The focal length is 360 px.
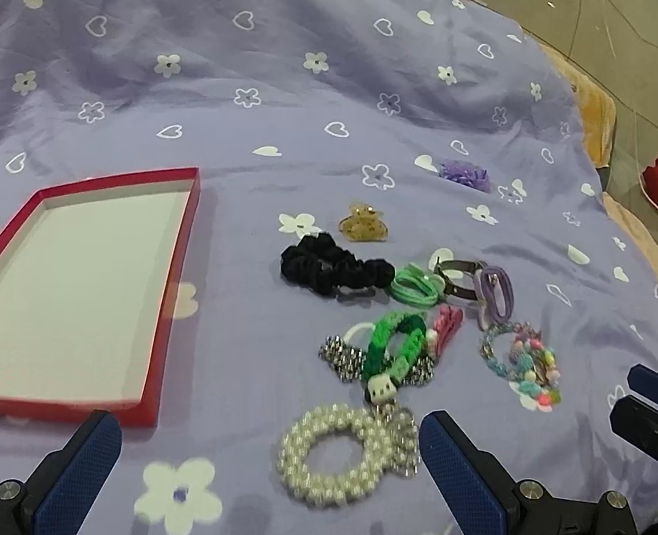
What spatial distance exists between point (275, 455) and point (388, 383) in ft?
0.25

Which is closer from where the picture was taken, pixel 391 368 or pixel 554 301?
pixel 391 368

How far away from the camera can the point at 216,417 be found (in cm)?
18.0

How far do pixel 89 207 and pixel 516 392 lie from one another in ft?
1.48

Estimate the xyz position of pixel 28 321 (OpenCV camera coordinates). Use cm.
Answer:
(-23.7, 3.6, 20.8)

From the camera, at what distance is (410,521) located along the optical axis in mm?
143

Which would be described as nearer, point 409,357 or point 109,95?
point 409,357

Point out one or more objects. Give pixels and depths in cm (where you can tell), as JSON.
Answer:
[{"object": "purple flower scrunchie", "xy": [463, 171], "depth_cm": 46.8}, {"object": "black scrunchie", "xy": [321, 266], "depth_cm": 27.6}, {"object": "pearl bracelet", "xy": [316, 480]}, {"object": "colourful bead bracelet", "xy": [526, 366]}, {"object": "green braided band", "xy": [394, 348]}]

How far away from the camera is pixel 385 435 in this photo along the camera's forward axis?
17.8 centimetres

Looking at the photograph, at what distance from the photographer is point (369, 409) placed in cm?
19.7

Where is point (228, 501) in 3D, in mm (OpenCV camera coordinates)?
(-43, 108, 135)

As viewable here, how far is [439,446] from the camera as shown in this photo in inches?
3.71

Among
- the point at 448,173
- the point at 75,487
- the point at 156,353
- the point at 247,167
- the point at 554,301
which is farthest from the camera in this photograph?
the point at 448,173

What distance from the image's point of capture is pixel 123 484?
0.416ft

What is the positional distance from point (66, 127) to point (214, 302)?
1.338ft

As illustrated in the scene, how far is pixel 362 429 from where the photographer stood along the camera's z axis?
0.596ft

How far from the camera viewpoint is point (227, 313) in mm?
245

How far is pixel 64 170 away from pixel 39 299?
0.775 feet
